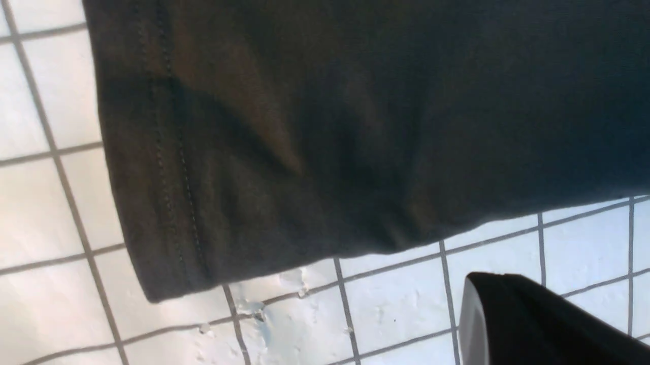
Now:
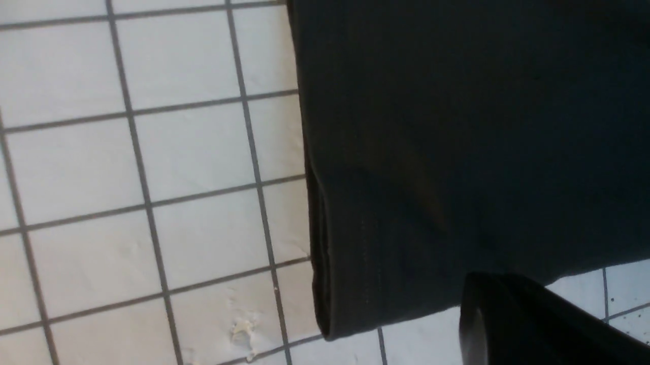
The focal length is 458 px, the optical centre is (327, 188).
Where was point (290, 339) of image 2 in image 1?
[344, 275]
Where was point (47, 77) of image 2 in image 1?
out of view
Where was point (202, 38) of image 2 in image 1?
out of view
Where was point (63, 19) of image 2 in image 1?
out of view
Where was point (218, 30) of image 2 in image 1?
out of view
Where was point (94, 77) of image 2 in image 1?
out of view
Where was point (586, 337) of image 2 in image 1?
on the gripper
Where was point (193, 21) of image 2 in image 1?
out of view
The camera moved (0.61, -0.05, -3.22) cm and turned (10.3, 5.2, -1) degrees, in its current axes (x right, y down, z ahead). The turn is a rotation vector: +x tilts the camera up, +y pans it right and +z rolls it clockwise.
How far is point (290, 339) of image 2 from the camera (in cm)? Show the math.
Same point in image 1: (344, 275)
Lens distortion: small
Without the rotation = (344, 275) rotated by (-10.3, -5.2, 1) degrees = (300, 364)
Parallax in y = 364 - 339 = 25 px
Pixels from centre = 364 - 188 = 176 px
Depth = (focal length · move down - pixels from centre · move ahead) / parallax = (458 · (-0.05) - 176 · (-3.22)) / 25 = (-22.9 - (-566.72)) / 25 = 543.82 / 25 = 21.8 cm
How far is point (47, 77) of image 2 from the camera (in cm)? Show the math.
Same point in image 1: out of view, so can't triangulate
Depth ≈ 18.0 cm
